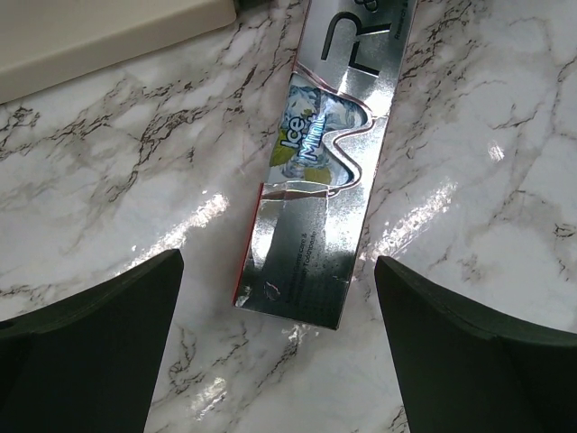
Estimate depth: the spot at pixel (215, 193). Measure in inches.
=> 7.4
Estimate how far from the lens the spot at pixel (211, 418) is. Measure in inches.
=> 7.4
Estimate how far from the lens the spot at pixel (555, 189) is. Measure in inches.
=> 8.0
What is the depth value of the spot at pixel (98, 385) (inches)?
=> 3.5
